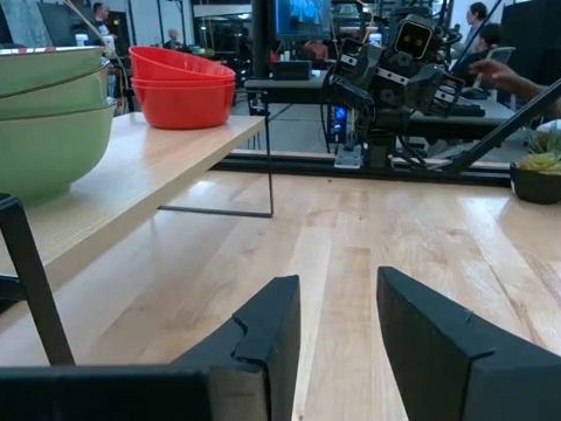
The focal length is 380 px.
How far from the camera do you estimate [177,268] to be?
44.1cm

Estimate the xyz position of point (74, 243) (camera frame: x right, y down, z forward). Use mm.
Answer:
(-100, 16, 187)

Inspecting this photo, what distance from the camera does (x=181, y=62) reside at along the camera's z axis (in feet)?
1.505

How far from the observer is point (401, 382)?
0.280 feet

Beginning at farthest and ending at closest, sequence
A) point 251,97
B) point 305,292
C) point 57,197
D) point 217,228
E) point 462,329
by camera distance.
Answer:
point 251,97
point 217,228
point 305,292
point 57,197
point 462,329

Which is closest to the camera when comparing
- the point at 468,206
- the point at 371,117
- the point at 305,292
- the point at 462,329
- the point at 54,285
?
the point at 462,329

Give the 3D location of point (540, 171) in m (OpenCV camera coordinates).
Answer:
(0.414, -0.063, 0.579)

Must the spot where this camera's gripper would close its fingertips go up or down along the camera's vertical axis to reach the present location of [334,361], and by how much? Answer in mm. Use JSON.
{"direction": "down", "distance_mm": 103}

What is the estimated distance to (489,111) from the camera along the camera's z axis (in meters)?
1.020

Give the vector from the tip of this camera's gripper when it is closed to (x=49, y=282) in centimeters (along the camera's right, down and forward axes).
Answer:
(-11.6, 1.1, 5.9)

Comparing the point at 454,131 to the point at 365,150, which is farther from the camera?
the point at 454,131

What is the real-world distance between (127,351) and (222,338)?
0.970ft

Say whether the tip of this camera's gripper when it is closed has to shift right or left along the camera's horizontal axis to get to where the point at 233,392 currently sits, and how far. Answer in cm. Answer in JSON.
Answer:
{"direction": "left", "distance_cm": 2.1}

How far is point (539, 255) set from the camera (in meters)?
0.449

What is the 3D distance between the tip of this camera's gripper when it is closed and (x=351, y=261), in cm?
34.8

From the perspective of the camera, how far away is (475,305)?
1.195ft

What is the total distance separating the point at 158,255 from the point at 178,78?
208mm

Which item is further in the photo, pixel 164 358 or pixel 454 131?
pixel 454 131

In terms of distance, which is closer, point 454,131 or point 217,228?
point 217,228

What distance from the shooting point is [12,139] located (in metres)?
0.178

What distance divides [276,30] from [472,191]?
2.421ft

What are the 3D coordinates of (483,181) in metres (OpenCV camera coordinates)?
(0.379, -0.053, 0.686)

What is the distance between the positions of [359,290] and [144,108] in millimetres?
304

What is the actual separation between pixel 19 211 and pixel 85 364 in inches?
8.13

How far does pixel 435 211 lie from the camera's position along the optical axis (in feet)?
1.902

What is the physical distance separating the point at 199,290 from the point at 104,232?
20.8cm

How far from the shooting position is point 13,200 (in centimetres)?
14.8
